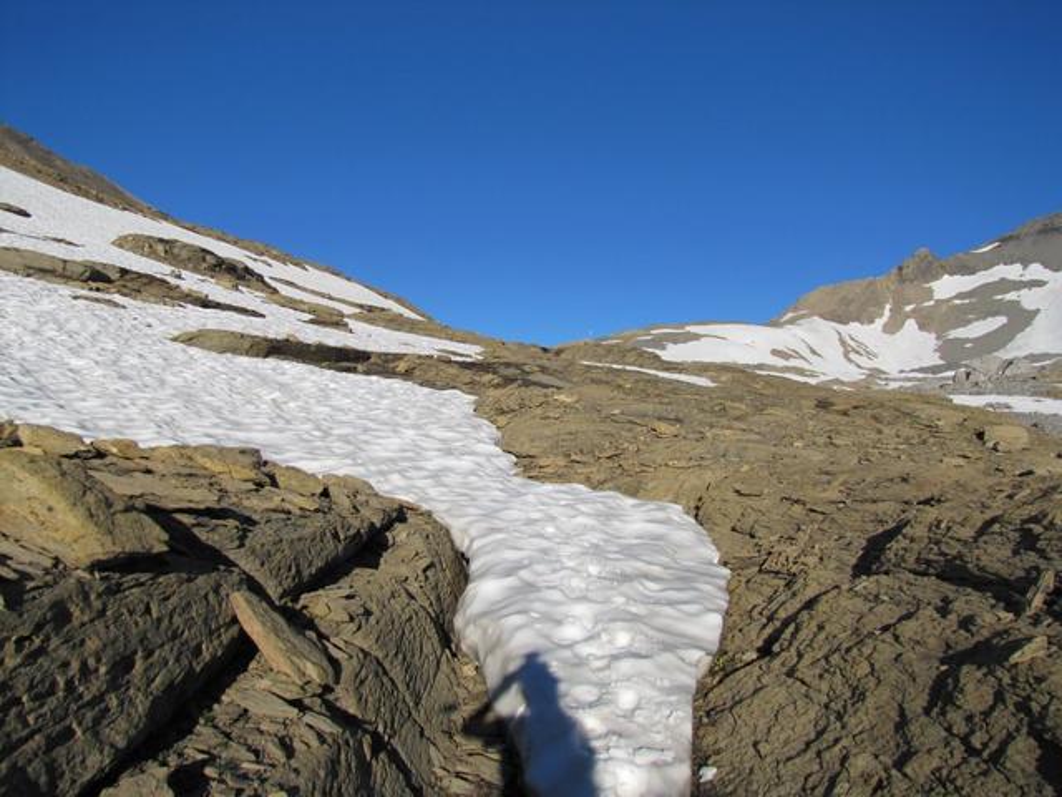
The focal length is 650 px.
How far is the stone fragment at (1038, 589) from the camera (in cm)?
469.1
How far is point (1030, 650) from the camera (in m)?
4.05
